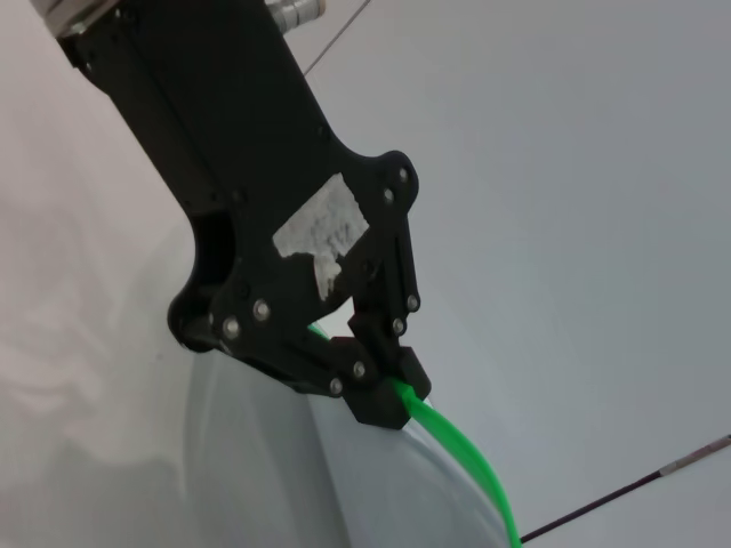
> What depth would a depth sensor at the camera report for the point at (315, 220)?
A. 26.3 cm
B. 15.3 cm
B. 15.3 cm
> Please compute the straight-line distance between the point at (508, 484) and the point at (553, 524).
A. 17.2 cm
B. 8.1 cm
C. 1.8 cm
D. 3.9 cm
D. 3.9 cm
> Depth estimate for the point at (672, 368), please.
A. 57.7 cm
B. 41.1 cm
B. 41.1 cm
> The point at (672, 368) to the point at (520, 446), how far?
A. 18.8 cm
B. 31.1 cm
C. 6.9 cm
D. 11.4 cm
D. 11.4 cm
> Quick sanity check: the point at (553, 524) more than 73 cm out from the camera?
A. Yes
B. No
B. No
